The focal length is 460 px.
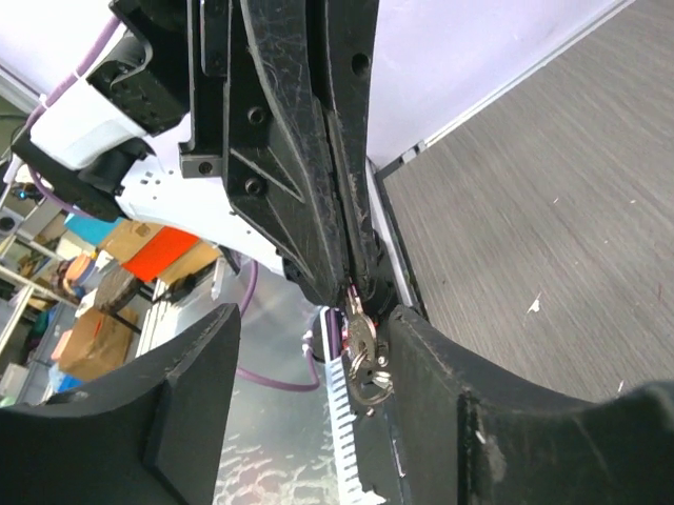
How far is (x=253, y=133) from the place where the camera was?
0.580ft

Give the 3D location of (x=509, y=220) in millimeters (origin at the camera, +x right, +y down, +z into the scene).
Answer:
(184, -34, 494)

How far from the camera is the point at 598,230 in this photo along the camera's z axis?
42.0 centimetres

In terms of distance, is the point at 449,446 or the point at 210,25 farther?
the point at 210,25

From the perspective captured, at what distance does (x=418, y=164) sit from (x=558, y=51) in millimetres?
232

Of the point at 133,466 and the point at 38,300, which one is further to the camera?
the point at 38,300

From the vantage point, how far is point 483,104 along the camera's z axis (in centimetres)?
65.1

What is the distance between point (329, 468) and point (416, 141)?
20.61 inches

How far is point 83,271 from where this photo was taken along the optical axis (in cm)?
339.0

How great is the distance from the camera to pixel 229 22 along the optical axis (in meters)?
0.158

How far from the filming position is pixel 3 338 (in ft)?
11.181

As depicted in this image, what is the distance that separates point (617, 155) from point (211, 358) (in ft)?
1.558

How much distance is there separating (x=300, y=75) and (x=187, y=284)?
81.3cm

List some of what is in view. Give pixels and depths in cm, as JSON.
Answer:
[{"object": "small silver key", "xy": [360, 339], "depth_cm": 15.3}]

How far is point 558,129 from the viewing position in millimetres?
522

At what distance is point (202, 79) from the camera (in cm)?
17.6

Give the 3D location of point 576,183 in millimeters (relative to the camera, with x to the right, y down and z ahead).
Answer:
(241, -69, 466)

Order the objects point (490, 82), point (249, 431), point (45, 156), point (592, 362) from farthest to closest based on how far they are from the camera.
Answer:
point (490, 82), point (249, 431), point (45, 156), point (592, 362)
